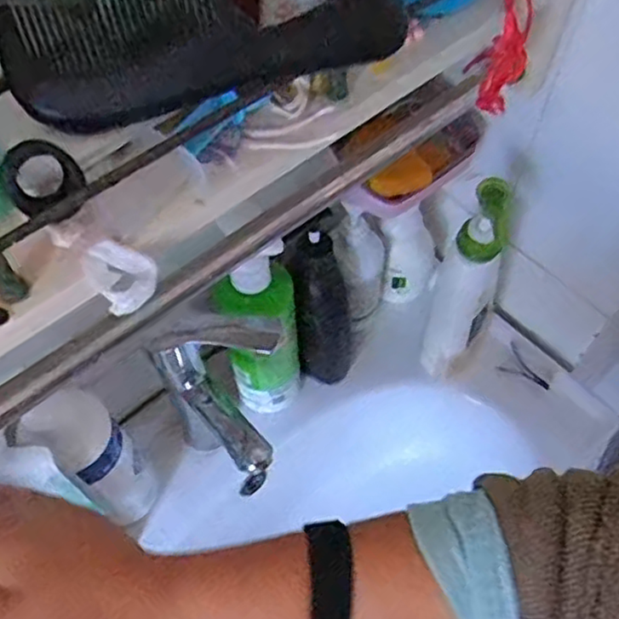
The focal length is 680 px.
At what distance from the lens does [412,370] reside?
69.0 cm

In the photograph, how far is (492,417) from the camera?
0.68m

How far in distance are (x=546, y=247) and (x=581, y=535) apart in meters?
0.39

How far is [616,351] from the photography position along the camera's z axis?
1.04m

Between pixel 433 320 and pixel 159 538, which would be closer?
pixel 159 538

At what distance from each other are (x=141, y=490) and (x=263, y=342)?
0.20m

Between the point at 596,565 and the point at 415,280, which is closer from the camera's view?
the point at 596,565

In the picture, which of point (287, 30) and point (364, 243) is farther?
point (364, 243)

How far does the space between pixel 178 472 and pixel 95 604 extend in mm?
338

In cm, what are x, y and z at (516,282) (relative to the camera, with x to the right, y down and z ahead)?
(21.1, -2.6, 68.1)

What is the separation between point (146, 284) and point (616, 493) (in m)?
0.23

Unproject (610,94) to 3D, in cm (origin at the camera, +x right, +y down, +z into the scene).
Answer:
(22.7, -16.0, 51.4)

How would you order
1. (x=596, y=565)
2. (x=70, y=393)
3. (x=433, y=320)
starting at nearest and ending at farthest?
(x=596, y=565) < (x=70, y=393) < (x=433, y=320)

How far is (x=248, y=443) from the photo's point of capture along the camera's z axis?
52.0 cm

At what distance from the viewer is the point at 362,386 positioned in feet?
2.31

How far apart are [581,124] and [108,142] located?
0.38m

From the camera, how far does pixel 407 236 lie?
2.157ft

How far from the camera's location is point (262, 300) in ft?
1.76

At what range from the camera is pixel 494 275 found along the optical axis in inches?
23.76

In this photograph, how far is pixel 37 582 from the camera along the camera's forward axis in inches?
12.33

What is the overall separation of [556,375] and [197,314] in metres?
0.38

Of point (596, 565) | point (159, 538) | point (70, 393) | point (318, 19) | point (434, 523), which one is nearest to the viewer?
point (596, 565)

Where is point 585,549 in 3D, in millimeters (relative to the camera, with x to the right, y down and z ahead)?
(122, 106, 282)
